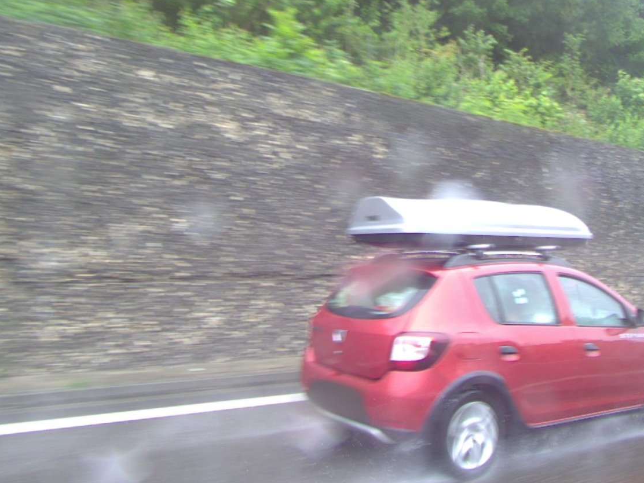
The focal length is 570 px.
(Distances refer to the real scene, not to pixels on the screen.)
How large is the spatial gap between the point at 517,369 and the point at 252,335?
6.85ft

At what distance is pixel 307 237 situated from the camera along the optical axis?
3779 mm

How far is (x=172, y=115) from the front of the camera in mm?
7806

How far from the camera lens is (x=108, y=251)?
271 inches

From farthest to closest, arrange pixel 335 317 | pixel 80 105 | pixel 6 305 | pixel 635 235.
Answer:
1. pixel 635 235
2. pixel 80 105
3. pixel 6 305
4. pixel 335 317

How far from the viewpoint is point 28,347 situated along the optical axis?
6.19 meters

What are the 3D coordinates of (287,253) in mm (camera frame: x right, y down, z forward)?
(-208, 75, 3465)

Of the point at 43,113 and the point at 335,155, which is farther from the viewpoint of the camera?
the point at 335,155

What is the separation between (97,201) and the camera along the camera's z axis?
22.6ft

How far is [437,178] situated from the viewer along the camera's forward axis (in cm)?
999

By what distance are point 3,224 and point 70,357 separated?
161 cm

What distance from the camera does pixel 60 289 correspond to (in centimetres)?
649

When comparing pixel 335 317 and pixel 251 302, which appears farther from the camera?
pixel 335 317

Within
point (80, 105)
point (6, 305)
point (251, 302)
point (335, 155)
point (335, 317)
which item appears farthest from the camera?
point (335, 155)

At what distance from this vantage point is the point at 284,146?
28.2ft

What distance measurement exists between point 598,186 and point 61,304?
36.2ft

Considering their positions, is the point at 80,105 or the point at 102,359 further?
the point at 80,105

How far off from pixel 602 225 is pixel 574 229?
91cm

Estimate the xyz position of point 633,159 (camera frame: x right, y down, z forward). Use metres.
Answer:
(7.39, -1.86, 13.52)

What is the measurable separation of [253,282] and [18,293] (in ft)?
13.8

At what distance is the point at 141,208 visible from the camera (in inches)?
283

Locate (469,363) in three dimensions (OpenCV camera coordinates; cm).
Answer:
(101, 81, 387)

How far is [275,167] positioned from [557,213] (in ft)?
20.8
